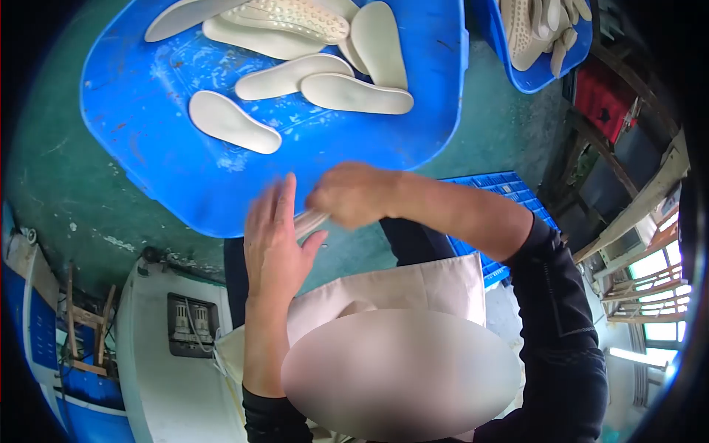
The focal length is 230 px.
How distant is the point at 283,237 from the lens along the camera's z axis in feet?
0.839

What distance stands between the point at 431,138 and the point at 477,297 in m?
0.333

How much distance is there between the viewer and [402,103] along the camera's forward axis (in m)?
0.412

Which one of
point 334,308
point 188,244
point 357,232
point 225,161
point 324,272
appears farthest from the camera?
point 324,272

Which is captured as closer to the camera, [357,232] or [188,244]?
[188,244]

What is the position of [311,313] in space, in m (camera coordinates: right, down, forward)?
(-0.064, 0.147, 0.370)

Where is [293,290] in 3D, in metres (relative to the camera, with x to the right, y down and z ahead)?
(-0.069, 0.076, 0.268)

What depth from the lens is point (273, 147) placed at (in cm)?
46.9

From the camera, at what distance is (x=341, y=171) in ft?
0.960

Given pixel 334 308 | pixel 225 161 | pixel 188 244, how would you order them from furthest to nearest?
pixel 188 244 > pixel 225 161 > pixel 334 308

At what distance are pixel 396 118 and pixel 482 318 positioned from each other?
0.448m

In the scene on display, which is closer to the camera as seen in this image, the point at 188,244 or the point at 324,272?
the point at 188,244

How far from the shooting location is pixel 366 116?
0.471 meters

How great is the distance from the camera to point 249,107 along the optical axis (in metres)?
0.397

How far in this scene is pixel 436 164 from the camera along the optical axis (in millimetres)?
761

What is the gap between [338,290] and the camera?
0.399m

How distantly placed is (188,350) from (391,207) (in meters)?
0.879

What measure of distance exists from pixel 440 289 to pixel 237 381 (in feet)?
1.249

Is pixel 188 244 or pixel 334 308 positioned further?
pixel 188 244

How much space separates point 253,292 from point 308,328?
0.154 m

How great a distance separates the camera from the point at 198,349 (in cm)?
63.9

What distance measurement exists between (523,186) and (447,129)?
2.634ft

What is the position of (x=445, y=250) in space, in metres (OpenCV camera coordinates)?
(0.180, 0.041, 0.396)
